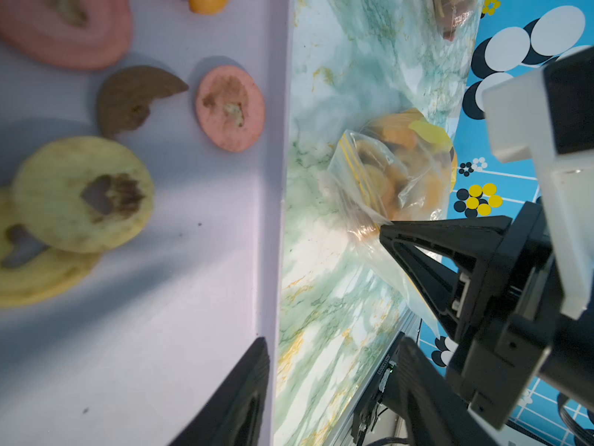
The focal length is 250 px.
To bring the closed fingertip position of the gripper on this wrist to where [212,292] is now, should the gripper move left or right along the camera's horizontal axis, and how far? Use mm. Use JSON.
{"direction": "left", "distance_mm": 53}

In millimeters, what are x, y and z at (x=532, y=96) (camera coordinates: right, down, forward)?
(83, -42, 76)

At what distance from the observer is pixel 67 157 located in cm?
7.4

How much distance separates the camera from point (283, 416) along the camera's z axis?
221 mm

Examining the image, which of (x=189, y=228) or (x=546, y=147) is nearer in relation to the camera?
(x=546, y=147)

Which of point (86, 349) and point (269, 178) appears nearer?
point (86, 349)

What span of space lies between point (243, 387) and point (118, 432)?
0.077 m

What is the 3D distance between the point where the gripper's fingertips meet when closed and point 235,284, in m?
0.064

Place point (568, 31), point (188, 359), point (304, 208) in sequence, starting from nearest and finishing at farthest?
point (188, 359) < point (304, 208) < point (568, 31)

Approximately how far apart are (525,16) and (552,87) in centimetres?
63.7

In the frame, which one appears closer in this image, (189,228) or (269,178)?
(189,228)

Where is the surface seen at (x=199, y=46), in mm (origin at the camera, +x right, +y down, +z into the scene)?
(-36, -61, 94)

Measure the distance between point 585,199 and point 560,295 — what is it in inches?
1.64

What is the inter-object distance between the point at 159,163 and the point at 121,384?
0.270 feet

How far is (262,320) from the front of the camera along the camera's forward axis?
0.164 meters

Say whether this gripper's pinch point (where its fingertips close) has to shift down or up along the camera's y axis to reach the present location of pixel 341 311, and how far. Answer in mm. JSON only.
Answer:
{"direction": "down", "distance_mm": 40}

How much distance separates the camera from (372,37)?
179 mm

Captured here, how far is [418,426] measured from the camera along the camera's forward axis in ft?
0.256

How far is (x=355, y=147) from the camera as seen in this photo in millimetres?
183

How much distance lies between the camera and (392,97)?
0.230m

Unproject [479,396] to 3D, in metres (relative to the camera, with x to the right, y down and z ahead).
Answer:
(0.085, 0.075, 0.110)

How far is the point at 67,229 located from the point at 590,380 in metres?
0.189

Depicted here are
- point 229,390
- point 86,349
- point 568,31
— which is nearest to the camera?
point 229,390

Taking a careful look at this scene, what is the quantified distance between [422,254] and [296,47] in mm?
149

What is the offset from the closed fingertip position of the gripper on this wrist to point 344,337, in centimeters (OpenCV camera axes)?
(4.4, 7.6, 19.0)

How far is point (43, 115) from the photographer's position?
0.073 meters

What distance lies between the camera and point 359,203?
0.187 m
